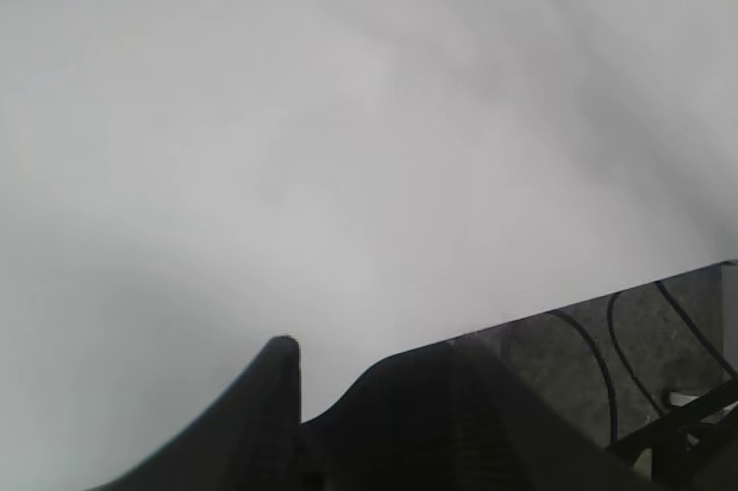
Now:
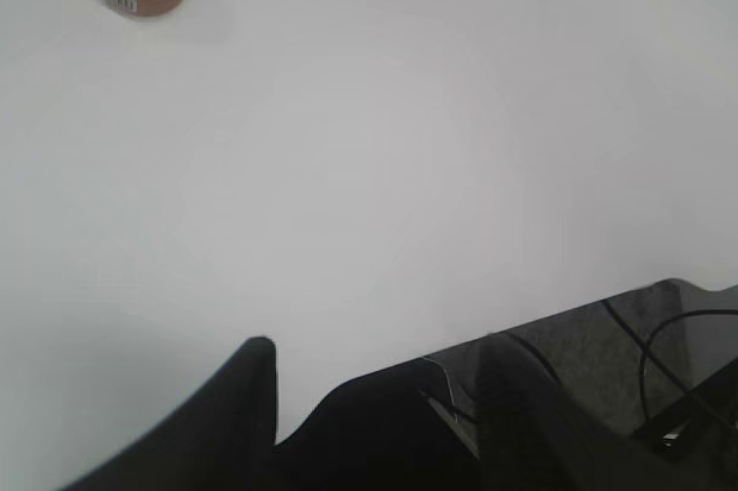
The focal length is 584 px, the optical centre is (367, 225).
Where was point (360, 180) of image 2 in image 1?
[409, 147]
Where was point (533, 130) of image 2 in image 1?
[599, 95]
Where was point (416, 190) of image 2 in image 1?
[468, 160]
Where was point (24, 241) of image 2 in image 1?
[60, 206]
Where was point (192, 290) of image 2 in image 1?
[231, 261]
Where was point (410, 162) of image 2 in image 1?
[463, 129]
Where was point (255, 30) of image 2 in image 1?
out of view
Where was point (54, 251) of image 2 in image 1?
[90, 217]
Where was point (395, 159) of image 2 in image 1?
[448, 126]
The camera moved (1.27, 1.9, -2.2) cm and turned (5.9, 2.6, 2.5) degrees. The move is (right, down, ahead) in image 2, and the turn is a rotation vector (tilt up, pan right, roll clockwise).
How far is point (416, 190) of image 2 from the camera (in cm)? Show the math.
Match in image 1: (468, 160)
Lens distortion: small
Corrected for the turn = (468, 160) rotated by (-5.9, -2.6, -2.5) degrees = (439, 217)
Shift in y = 217 - 190 = 27 px
Pixels from centre = 217 - 225 = -8 px
Depth = (focal length * move down - pixels from centre * move ahead) / shift = (584 * 1.9 - (-8) * (-2.2)) / 27 = (1109.6 - 17.6) / 27 = 1092 / 27 = 40.4 cm
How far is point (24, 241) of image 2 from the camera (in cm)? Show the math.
Match in image 1: (60, 206)
Lens distortion: small
Corrected for the turn = (60, 206) rotated by (-5.9, -2.6, -2.5) degrees = (25, 281)
Shift in y = 281 - 241 = 40 px
Pixels from centre = 281 - 225 = 56 px
Depth = (focal length * move down - pixels from centre * move ahead) / shift = (584 * 1.9 - 56 * (-2.2)) / 40 = (1109.6 - (-123.2)) / 40 = 1232.8 / 40 = 30.8 cm
